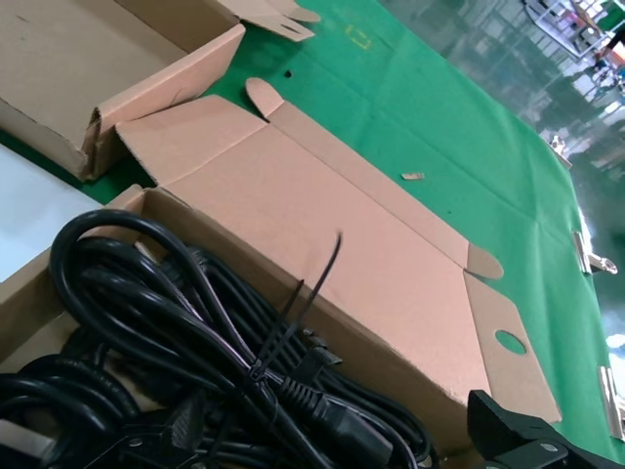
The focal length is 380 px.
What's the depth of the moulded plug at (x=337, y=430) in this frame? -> Approx. 17.0 centimetres.
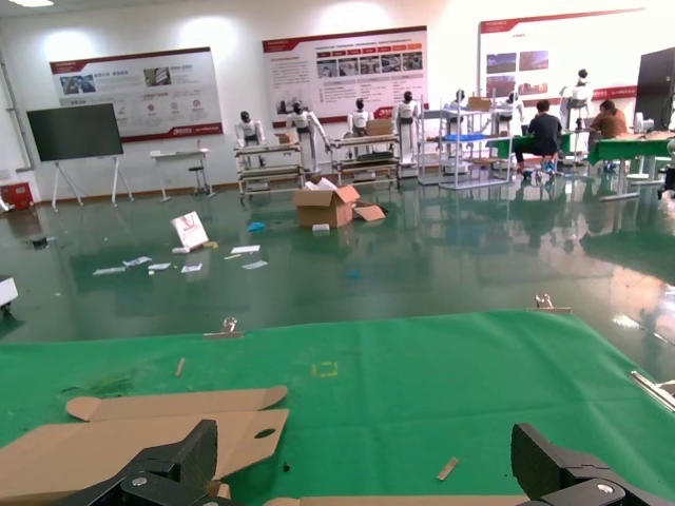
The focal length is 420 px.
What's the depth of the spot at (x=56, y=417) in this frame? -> Approx. 56.9 centimetres.
